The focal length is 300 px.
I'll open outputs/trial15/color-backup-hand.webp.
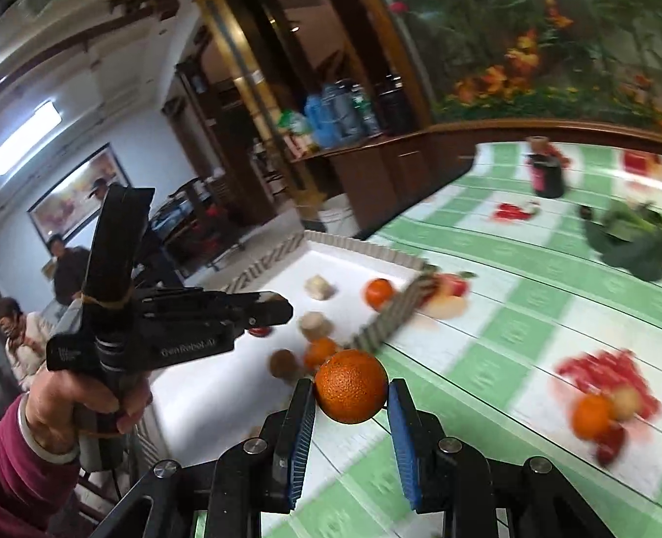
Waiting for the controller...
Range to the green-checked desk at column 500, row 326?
22.4 cm
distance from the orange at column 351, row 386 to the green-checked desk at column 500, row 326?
18.0 cm
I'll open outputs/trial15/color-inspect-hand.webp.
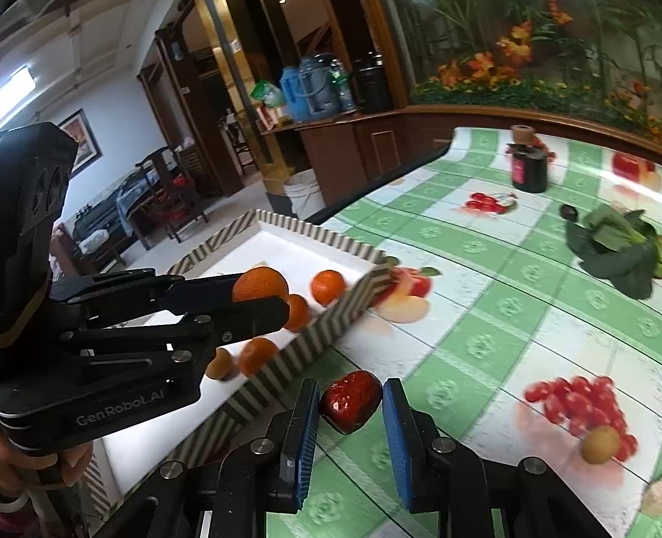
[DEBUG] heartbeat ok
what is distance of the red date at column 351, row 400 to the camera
10.4 cm
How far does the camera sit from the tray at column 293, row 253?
35.0 cm
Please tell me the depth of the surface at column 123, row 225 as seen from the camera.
297.0 cm
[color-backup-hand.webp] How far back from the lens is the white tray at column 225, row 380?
29.6 cm
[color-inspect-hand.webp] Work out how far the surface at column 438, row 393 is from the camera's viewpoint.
17.8 cm
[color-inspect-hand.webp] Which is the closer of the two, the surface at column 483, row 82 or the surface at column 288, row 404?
the surface at column 288, row 404
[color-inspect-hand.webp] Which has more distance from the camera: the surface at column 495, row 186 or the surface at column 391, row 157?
the surface at column 391, row 157
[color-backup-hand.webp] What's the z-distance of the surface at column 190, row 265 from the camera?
356.6 cm
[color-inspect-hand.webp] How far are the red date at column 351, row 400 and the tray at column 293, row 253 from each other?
25.9 cm
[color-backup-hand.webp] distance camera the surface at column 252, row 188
366.9 cm
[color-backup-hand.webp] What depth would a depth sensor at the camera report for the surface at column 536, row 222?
32.6 cm
